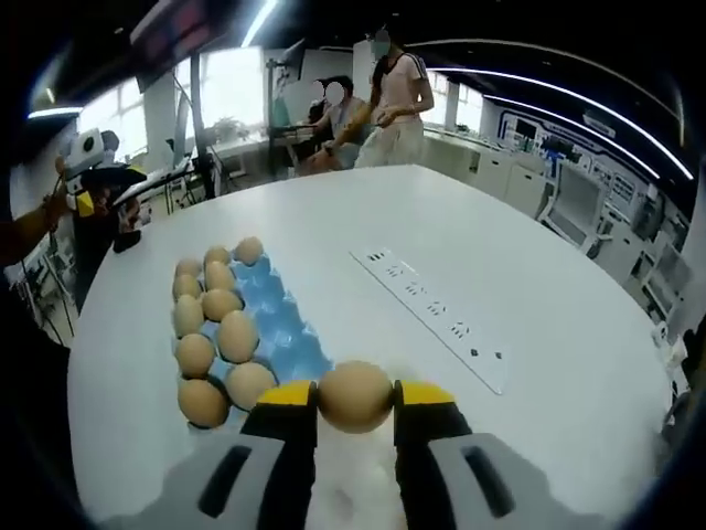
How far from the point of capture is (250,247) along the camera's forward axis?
0.294 metres

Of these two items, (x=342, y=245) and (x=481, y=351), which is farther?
(x=342, y=245)

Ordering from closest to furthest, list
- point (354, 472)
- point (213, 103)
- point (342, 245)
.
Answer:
1. point (354, 472)
2. point (342, 245)
3. point (213, 103)

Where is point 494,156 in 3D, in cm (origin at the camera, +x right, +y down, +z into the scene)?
(145.4, -121.5, 189.8)

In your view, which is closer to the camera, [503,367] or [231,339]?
[231,339]

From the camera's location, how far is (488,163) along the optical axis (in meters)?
1.991

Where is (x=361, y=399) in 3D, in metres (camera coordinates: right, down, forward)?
(0.002, 0.059, 0.096)

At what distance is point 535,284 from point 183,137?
1.054 metres

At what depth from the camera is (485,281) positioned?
328 mm

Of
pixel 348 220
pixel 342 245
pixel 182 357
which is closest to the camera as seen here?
pixel 182 357

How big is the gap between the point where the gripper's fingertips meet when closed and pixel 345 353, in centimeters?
10.6

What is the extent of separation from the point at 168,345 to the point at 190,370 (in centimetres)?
10.5

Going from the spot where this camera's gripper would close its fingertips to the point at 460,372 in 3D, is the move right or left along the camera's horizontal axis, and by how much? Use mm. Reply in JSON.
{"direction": "right", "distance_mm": 98}

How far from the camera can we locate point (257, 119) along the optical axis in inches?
127.99

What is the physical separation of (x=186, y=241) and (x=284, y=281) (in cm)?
27.9

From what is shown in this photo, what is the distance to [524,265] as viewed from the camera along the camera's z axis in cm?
37.1

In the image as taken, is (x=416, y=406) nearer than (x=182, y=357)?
Yes

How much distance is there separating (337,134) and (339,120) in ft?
0.431

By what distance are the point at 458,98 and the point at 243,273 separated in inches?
278.64

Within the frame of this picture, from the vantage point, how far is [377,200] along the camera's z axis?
559 millimetres

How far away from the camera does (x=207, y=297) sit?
206 millimetres

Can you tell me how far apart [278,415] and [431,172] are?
97.1 cm

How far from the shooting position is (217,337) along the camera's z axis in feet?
0.603

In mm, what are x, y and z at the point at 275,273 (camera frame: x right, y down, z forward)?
(-98, 2, 269)

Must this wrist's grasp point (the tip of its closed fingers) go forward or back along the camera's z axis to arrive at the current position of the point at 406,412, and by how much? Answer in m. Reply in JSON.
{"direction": "back", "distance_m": 0.053}

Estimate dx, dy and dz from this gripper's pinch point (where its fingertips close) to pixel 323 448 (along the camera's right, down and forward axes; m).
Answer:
(-0.034, 0.070, 0.001)

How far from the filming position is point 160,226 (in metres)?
0.454
